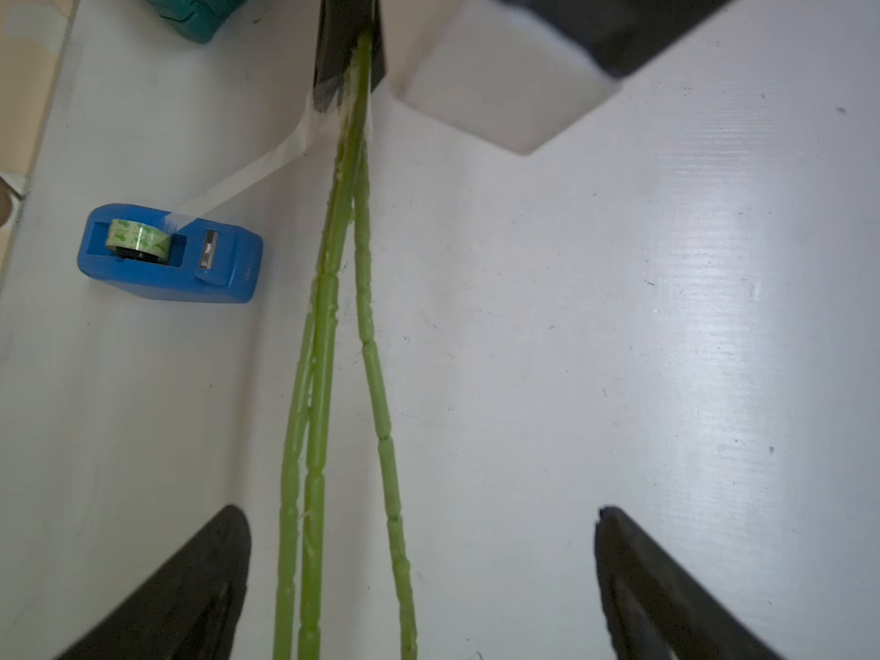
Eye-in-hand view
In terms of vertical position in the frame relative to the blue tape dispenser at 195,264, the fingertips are further down.
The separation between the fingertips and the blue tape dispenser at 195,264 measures 0.258 meters.
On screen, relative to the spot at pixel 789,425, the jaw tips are lower.
